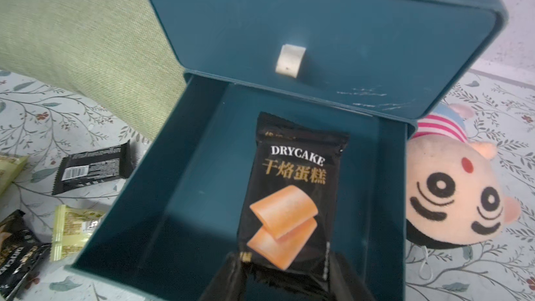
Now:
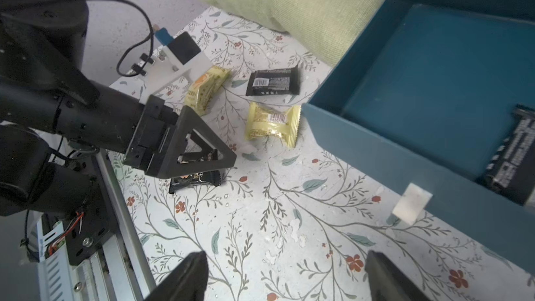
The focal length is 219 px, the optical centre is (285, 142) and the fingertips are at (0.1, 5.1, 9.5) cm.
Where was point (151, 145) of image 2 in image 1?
out of view
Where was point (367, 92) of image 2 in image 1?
[191, 187]
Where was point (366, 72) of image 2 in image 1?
[188, 162]
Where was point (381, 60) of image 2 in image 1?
[203, 145]
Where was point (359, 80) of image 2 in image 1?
[179, 175]
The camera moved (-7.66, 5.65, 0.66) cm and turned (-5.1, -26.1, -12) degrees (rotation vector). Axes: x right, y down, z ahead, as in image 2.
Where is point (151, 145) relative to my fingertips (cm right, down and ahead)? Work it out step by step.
In image 1: out of view, so can't triangulate
Depth by eye ~ 21.2 cm
Right of the camera = (x - centre x) * depth / focal length = (151 - 285) * 21.2 / 219 = -13.0 cm
Down from the camera = (y - centre y) * depth / focal length = (145 - 142) * 21.2 / 219 = 0.3 cm
Offset = (right, down, depth) - fingertips = (-13.0, 0.3, 21.2) - (0.1, 5.1, 9.5) = (-13.1, -4.8, 11.7) cm
Between the fingers? no
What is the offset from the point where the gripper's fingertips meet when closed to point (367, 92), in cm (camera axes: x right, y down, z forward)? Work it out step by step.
In image 1: (191, 187)
Lens distortion: small
With the camera's turn undone = (191, 187) rotated by (5.1, 26.1, 12) degrees = (291, 155)
Disparity in x = 291 - 367 = -76 px
Pixels from centre = 291 - 285 = 6 px
Depth = (focal length * move right - pixels from centre * move ahead) / disparity = (219 * (-7.66) - 6 * 0.66) / (-76) = (-1677.54 - 3.96) / (-76) = -1681.5 / (-76) = 22.1 cm
Right of the camera ~ 8.3 cm
Down from the camera ~ -4.6 cm
Offset = (right, down, depth) - fingertips = (8.3, -4.6, 22.1) - (0.1, 5.1, 9.5) = (8.2, -9.7, 12.6) cm
Between the fingers? no
